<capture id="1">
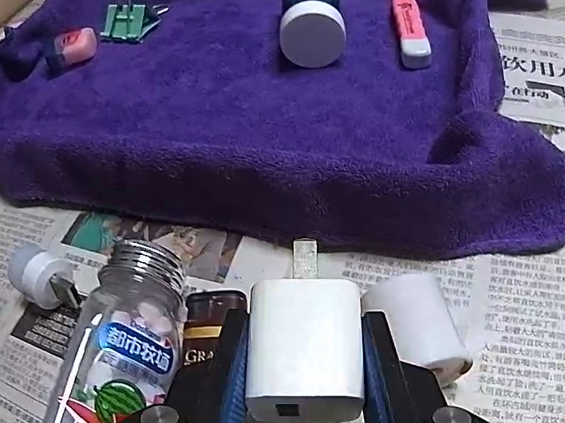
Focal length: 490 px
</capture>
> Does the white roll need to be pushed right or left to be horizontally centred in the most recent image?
left
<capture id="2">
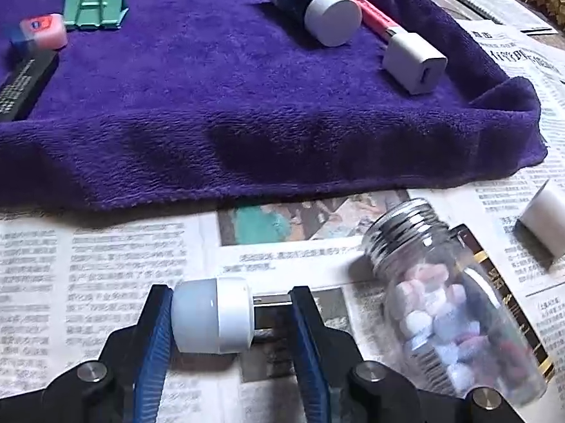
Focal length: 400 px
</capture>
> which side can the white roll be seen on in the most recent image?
right
